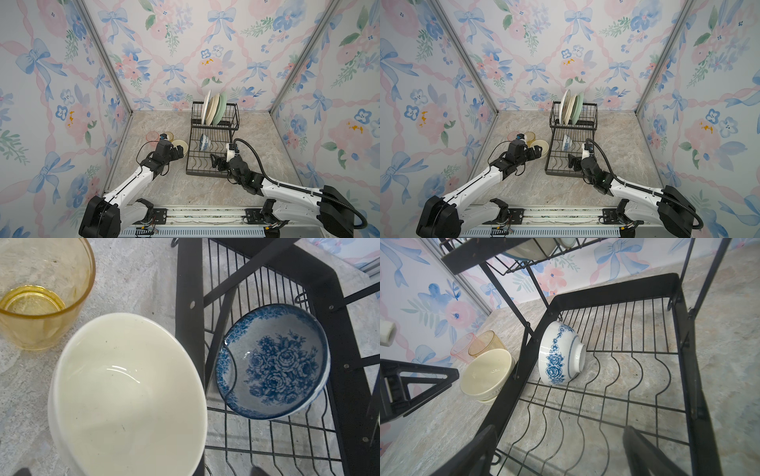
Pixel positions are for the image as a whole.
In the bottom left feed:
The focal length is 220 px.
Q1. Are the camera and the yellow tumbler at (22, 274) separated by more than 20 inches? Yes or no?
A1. No.

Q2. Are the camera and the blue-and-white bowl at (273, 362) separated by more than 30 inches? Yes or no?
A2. No.

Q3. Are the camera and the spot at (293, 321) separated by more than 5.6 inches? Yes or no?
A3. Yes.

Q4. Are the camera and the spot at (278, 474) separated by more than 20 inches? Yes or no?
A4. No.

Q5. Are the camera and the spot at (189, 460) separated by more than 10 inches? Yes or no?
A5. No.

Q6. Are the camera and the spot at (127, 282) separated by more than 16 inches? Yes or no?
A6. No.

